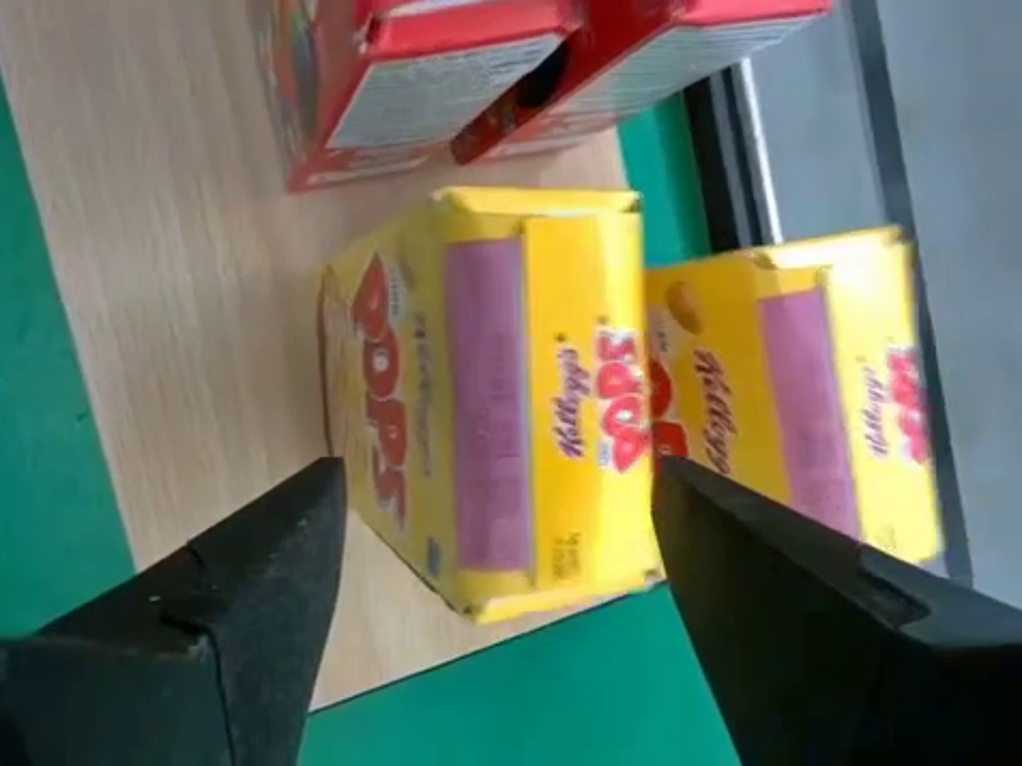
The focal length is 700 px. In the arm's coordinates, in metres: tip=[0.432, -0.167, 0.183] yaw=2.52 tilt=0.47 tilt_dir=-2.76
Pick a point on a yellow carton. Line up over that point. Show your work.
Yellow carton: at (482, 316)
Going straight down, the gripper lands at: (500, 488)
Gap right in the picture ≈ -0.003 m
Gap up in the picture ≈ 0.028 m
Picture right, in the arm's axes = (cos(yaw), sin(yaw)) = (cos(2.52), sin(2.52)) = (-0.813, 0.582)
Picture up, in the arm's axes = (-sin(yaw), cos(yaw)) = (-0.582, -0.813)
Move = gap right × picture right + gap up × picture up = -0.003 × (-0.813, 0.582) + 0.028 × (-0.582, -0.813) = (-0.014, -0.025) m
New position = tip + move = (0.432, -0.167) + (-0.014, -0.025) = (0.418, -0.192) m
Length of the move = √((-0.014)² + (-0.025)²) = 0.029 m
Already lined up (within 0.02 m)? 0.029 ≥ 0.02, so no
